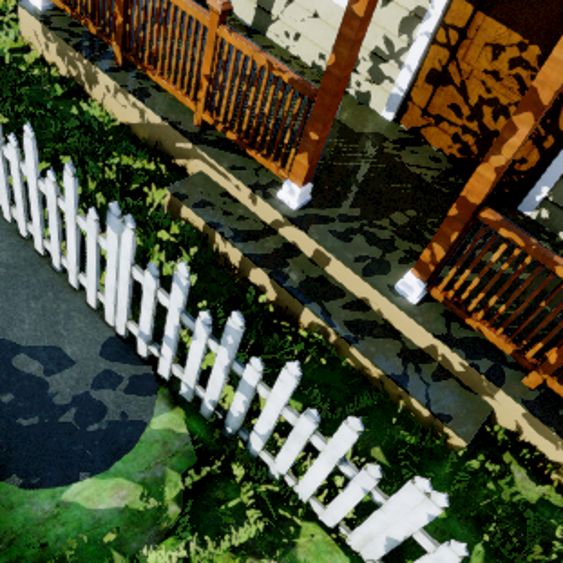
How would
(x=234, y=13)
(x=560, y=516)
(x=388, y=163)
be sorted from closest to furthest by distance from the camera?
(x=560, y=516)
(x=388, y=163)
(x=234, y=13)

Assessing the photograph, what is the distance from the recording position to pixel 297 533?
3460 mm

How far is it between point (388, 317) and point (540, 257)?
1.20 meters

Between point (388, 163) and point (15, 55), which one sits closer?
point (388, 163)

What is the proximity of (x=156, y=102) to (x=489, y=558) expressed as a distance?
4.36 m

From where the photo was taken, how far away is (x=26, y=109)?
17.1 ft

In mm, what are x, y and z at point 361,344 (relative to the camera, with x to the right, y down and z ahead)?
(571, 464, 4205)

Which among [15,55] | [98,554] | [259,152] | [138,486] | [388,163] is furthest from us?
[15,55]

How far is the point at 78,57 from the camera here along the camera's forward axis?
5.37 m

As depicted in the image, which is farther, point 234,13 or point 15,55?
point 234,13

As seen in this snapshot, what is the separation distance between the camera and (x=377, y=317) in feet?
14.5

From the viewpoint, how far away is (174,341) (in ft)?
12.0

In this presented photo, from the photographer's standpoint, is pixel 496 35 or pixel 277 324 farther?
pixel 496 35

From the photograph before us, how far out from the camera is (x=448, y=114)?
18.2ft

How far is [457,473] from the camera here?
396 cm

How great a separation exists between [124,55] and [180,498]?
151 inches

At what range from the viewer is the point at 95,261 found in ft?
12.6

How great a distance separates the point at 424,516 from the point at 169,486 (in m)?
1.60

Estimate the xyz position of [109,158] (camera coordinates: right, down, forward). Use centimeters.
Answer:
(-152, -108, 509)

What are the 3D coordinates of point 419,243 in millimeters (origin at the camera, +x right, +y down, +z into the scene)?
(1119, -305, 4774)

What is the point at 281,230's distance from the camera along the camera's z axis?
4.71 m

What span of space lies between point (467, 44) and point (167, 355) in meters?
3.72

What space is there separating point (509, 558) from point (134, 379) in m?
2.70
